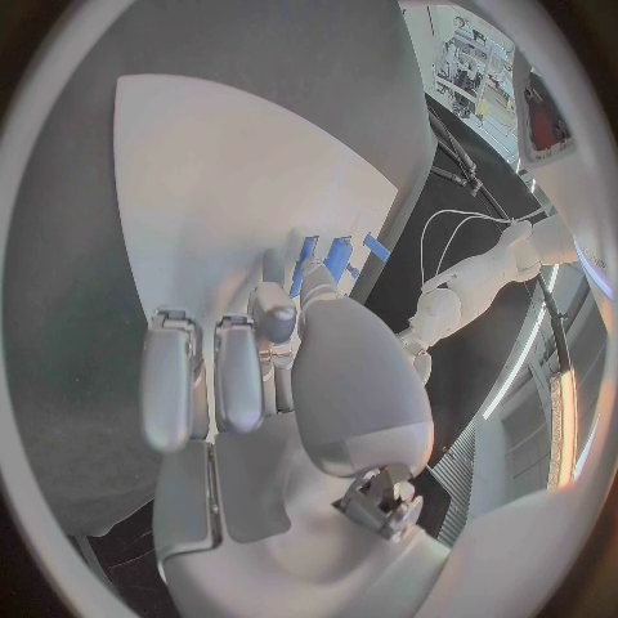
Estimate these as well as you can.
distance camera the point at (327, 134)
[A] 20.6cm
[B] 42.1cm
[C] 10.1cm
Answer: C
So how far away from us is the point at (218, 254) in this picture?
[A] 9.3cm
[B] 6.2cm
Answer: A
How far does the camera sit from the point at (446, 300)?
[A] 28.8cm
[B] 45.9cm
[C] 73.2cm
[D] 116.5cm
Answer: A
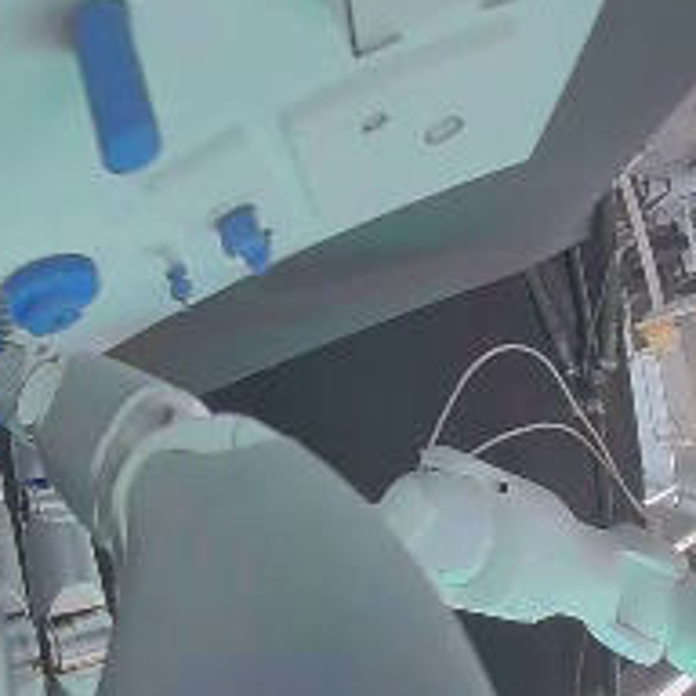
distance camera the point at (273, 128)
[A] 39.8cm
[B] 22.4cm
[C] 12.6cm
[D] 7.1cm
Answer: B
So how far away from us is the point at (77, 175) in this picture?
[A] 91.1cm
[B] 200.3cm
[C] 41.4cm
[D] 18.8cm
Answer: D
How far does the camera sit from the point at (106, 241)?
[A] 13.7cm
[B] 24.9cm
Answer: B
